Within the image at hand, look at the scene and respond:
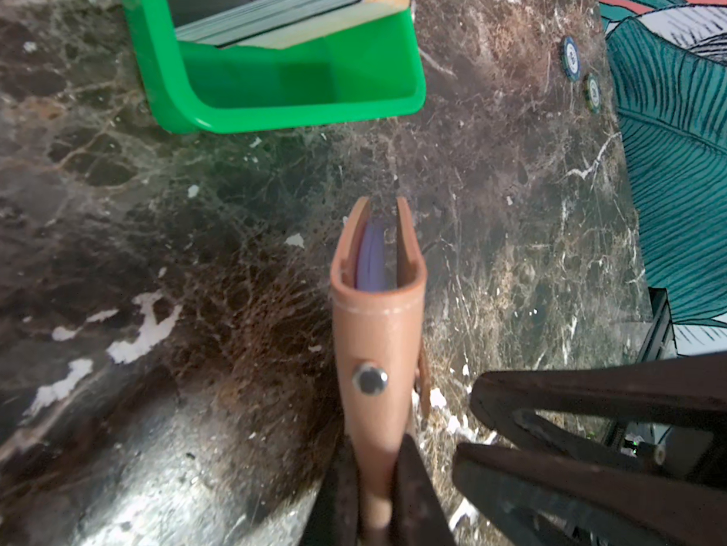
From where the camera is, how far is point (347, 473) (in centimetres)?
8.3

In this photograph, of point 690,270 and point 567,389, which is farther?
point 690,270

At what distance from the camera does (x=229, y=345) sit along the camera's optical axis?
0.446ft

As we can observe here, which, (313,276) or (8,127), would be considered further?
(313,276)

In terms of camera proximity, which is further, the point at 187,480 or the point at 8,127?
the point at 187,480

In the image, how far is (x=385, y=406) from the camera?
0.080m

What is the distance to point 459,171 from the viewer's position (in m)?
0.230

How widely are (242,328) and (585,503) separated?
0.348ft

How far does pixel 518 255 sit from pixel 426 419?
13.3 cm

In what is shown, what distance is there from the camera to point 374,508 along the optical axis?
85mm

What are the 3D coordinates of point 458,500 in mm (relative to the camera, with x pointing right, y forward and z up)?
(51, 221, -111)

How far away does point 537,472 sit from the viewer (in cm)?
9.8

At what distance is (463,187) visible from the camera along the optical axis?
0.766ft

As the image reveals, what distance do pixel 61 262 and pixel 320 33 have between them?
107 millimetres

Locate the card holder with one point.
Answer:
(378, 329)

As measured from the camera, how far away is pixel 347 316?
0.075m

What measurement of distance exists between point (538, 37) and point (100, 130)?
33.6 centimetres

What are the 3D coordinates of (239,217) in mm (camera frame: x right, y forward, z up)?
(-43, 138, 19)
